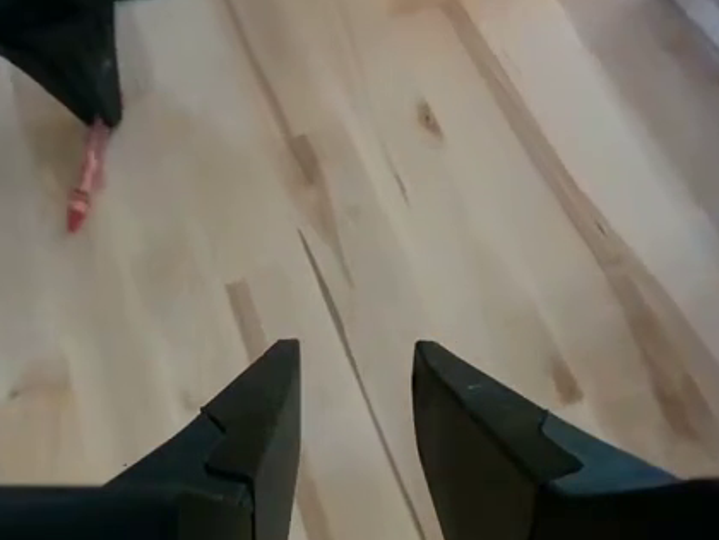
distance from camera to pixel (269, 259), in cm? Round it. 27 cm
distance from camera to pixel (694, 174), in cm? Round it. 27 cm
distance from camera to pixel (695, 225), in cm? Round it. 26 cm
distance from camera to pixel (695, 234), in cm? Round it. 26 cm
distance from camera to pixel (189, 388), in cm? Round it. 26 cm
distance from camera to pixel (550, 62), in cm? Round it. 30 cm
